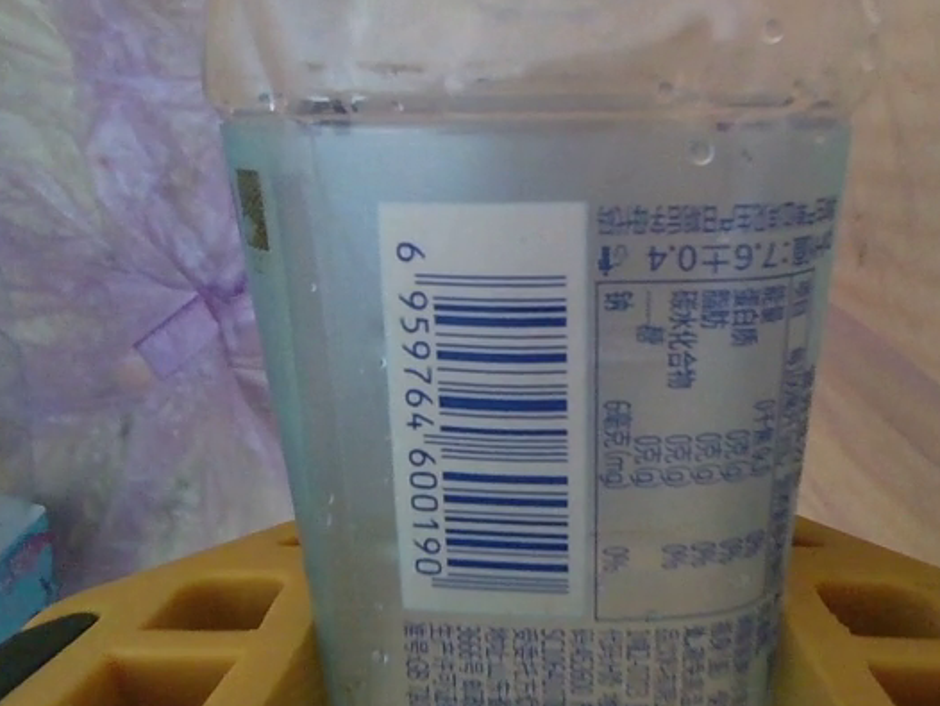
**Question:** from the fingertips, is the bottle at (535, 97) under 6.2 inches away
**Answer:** Yep

